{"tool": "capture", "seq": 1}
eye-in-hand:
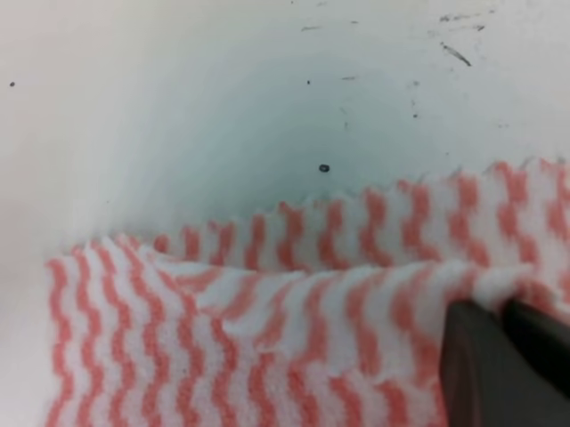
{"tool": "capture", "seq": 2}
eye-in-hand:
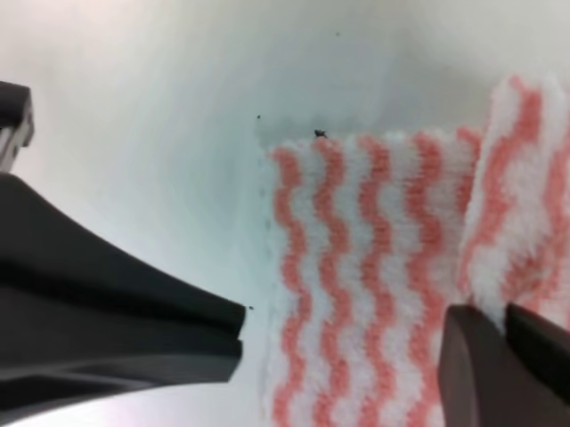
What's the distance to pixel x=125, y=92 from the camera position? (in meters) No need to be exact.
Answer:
Looking through the camera, pixel x=125, y=92 is about 0.19 meters away.
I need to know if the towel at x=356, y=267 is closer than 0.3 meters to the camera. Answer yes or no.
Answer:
Yes.
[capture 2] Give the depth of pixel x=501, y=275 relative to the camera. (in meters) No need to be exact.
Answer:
Pixel x=501, y=275 sits 0.11 meters from the camera.
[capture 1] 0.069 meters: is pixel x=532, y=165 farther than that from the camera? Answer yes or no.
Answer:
Yes.
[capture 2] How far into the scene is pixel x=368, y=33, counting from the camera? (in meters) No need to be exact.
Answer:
The distance from the camera to pixel x=368, y=33 comes out to 0.16 meters.
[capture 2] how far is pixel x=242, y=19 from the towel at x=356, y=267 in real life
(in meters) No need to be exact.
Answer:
The distance from the towel at x=356, y=267 to pixel x=242, y=19 is 0.09 meters.
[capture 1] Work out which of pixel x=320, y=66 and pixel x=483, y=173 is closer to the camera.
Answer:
Comparing pixel x=320, y=66 and pixel x=483, y=173, the smaller distance from the camera belongs to pixel x=483, y=173.
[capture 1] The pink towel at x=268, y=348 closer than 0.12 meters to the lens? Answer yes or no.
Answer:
No.
